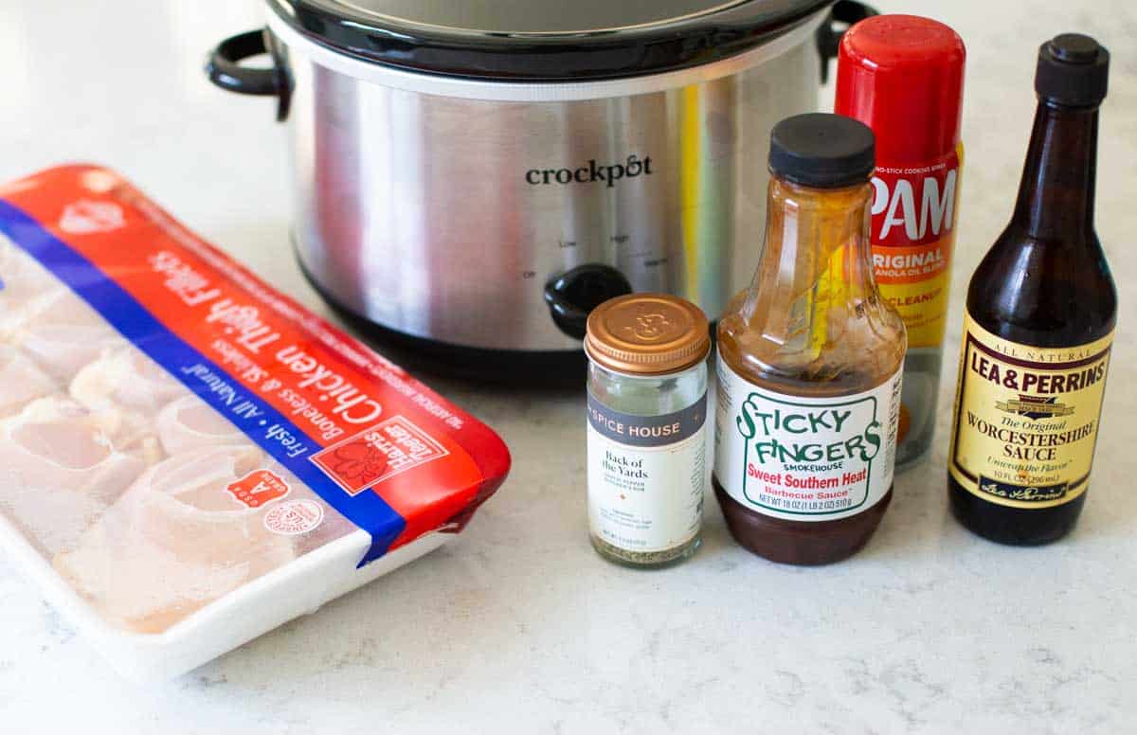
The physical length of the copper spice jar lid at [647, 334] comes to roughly 2.0 inches.
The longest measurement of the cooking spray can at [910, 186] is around 7.1 inches.
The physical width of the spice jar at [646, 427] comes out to 1.8 inches.
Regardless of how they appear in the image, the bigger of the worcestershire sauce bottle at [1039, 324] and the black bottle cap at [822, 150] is the worcestershire sauce bottle.
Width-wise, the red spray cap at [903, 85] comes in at 2.2 inches.
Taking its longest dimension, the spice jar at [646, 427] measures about 4.4 inches.
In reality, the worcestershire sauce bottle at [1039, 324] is 2.3 inches wide.
